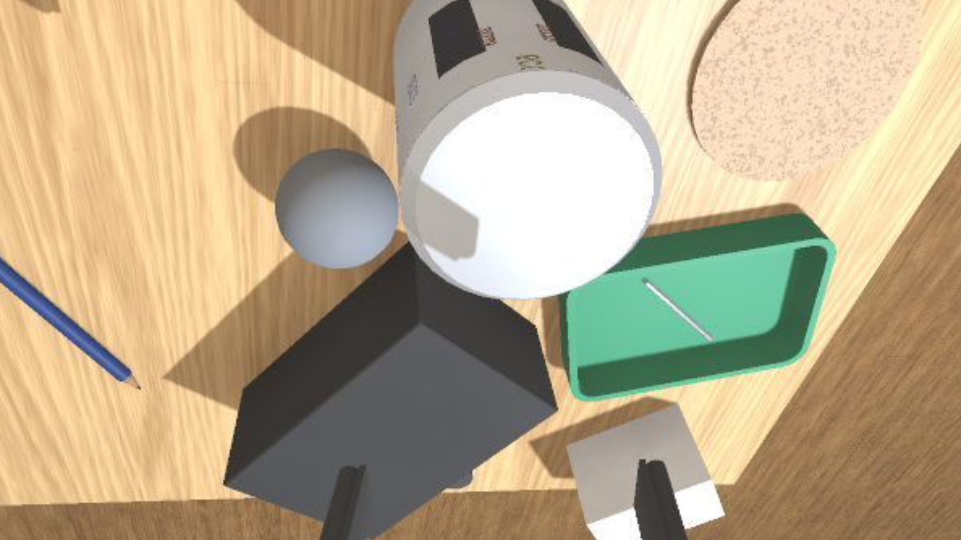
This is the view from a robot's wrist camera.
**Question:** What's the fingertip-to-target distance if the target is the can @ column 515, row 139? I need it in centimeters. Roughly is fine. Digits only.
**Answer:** 8

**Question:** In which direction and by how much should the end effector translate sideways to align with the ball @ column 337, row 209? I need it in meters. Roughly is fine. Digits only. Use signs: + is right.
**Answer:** -0.06

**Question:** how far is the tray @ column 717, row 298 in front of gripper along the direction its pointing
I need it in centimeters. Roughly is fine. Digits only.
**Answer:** 20

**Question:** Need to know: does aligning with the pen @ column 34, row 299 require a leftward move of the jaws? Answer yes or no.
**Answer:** yes

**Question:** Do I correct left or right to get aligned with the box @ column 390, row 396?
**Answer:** left

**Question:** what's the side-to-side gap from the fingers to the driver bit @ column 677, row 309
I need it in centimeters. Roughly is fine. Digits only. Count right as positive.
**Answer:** +10

